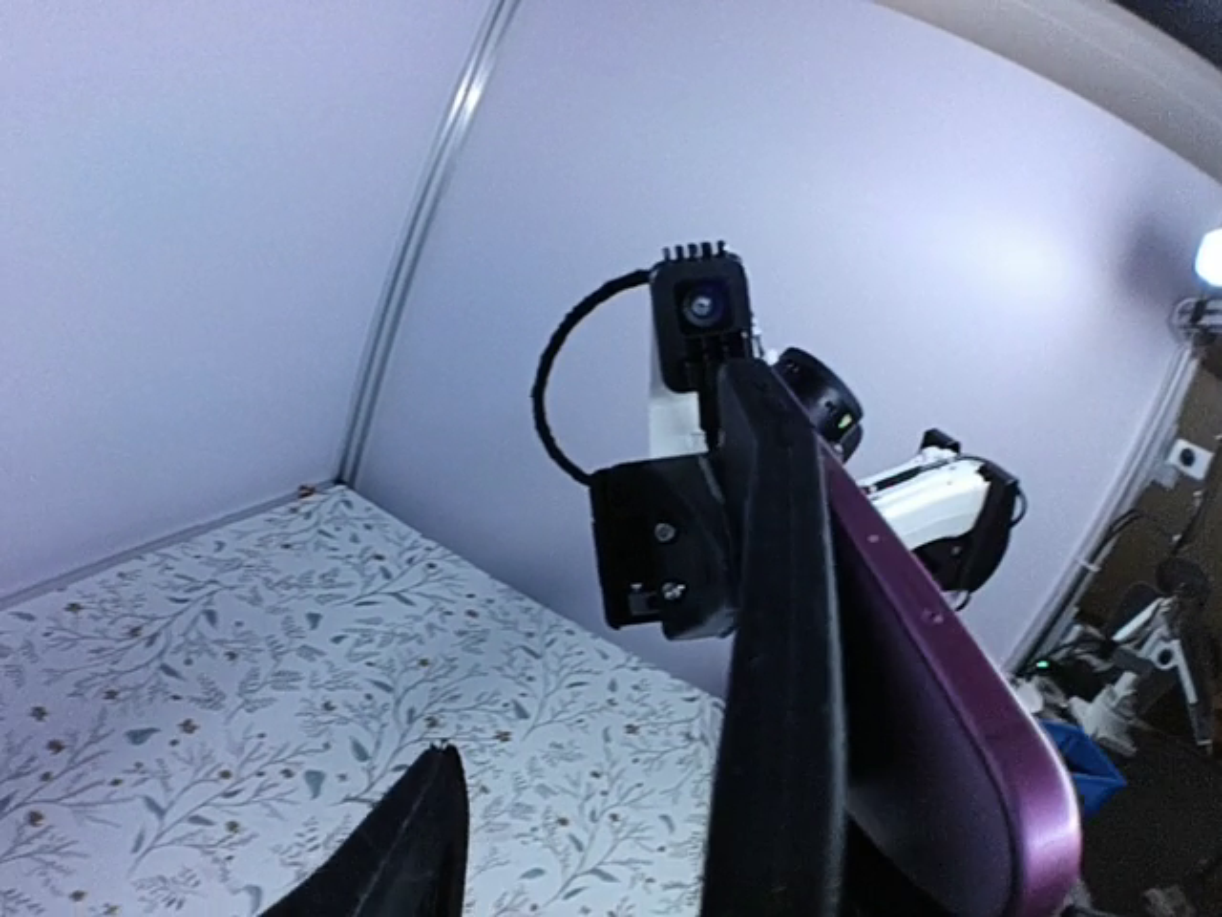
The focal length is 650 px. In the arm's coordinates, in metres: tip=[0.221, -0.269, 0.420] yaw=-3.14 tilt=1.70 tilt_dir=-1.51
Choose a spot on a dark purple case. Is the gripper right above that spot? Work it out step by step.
Dark purple case: pixel (936, 709)
Where the gripper would land: (606, 779)
Offset right in the image ≈ 0.024 m
Offset up in the image ≈ -0.021 m, after correcting for the viewing angle (in raw pixels, the point is above the landing spot)
Image right, in the arm's axes = (cos(yaw), sin(yaw)) = (cos(-3.14), sin(-3.14)) = (-1.000, -0.002)
Image up, in the arm's axes = (-sin(yaw), cos(yaw)) = (0.002, -1.000)
Move = offset right × image right + offset up × image up = 0.024 × (-1.000, -0.002) + (-0.021) × (0.002, -1.000) = (-0.024, 0.021) m
Target = tip + move = (0.221, -0.269) + (-0.024, 0.021) = (0.197, -0.248) m
Distance to move = √((-0.024)² + 0.021²) = 0.032 m
Lined up (within 0.02 m)? 0.032 ≥ 0.02, so no
